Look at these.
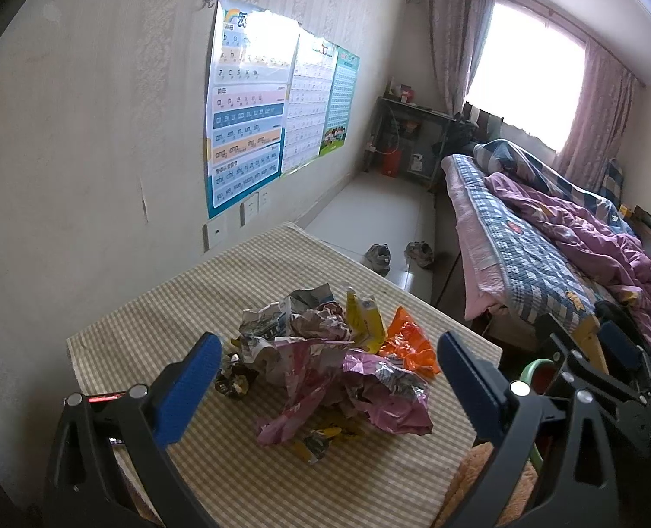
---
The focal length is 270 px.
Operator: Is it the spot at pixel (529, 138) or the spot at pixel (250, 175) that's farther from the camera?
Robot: the spot at pixel (529, 138)
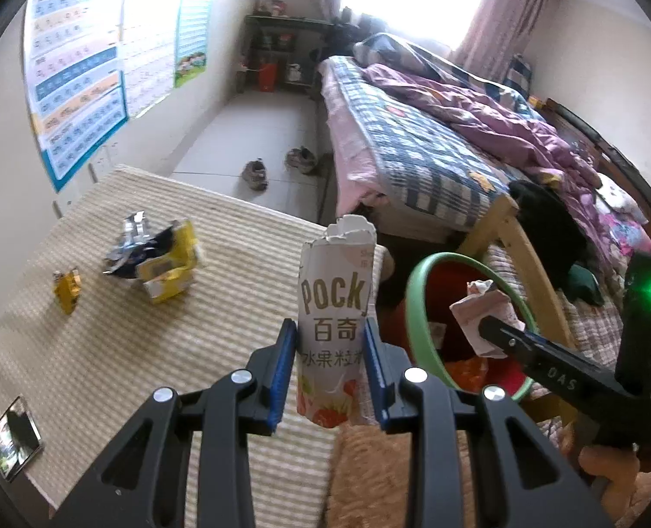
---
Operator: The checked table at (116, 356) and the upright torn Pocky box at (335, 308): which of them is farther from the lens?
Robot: the checked table
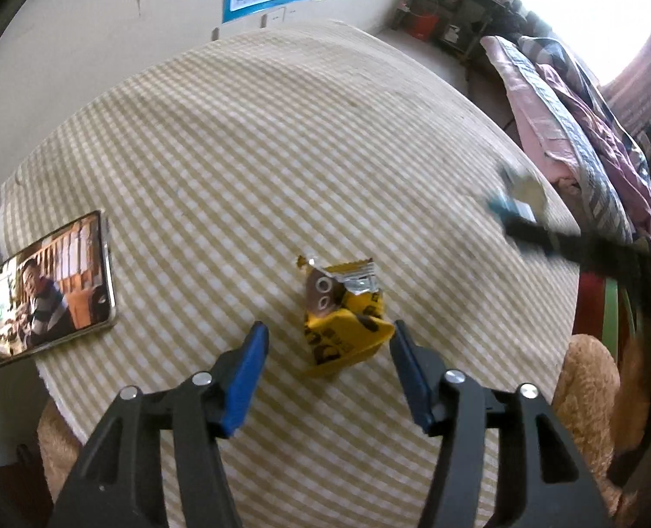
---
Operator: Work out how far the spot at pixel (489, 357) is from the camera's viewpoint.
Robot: 6.2 inches
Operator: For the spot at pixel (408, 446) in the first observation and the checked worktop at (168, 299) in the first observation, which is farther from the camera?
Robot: the checked worktop at (168, 299) in the first observation
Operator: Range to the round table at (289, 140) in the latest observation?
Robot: 7.1 inches
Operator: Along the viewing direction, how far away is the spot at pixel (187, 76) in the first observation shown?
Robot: 15.3 inches
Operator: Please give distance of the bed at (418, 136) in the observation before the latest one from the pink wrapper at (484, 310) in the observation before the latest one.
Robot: 23.2 inches
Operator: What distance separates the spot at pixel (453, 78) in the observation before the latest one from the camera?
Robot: 47.3 inches
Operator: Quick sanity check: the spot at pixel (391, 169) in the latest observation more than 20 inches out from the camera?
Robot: no
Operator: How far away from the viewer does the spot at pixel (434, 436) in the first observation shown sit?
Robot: 10.9 inches
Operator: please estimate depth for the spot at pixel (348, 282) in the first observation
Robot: 19.3 inches
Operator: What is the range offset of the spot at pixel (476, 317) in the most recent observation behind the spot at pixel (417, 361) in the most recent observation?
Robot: 3.1 inches
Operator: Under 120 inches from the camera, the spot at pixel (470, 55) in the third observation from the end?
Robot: yes
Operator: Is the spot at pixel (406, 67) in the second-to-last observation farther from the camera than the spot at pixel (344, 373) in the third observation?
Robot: yes
